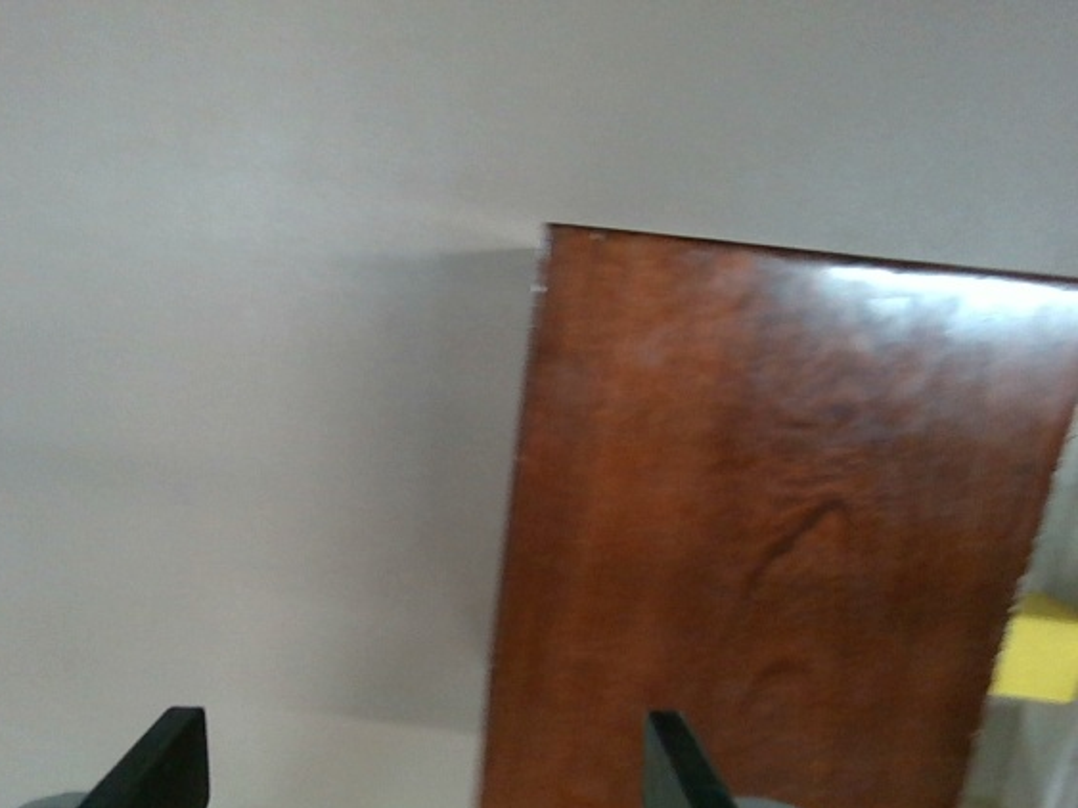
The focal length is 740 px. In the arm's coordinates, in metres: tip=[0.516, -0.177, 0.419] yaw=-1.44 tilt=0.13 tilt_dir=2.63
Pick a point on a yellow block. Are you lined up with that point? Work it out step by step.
Yellow block: at (1036, 661)
Going straight down, the gripper lands at: (500, 442)
Gap right in the picture ≈ 0.307 m
Gap up in the picture ≈ -0.102 m
Picture right, in the arm's axes = (cos(yaw), sin(yaw)) = (cos(-1.44), sin(-1.44)) = (0.130, -0.991)
Picture up, in the arm's axes = (-sin(yaw), cos(yaw)) = (0.991, 0.130)
Move = gap right * picture right + gap up * picture up = 0.307 * (0.130, -0.991) + (-0.102) * (0.991, 0.130) = (-0.061, -0.317) m
Target = tip + move = (0.516, -0.177) + (-0.061, -0.317) = (0.455, -0.494) m
Length of the move = sqrt((-0.061)^2 + (-0.317)^2) = 0.323 m
Lined up (within 0.02 m)? 0.323 >= 0.02, so no
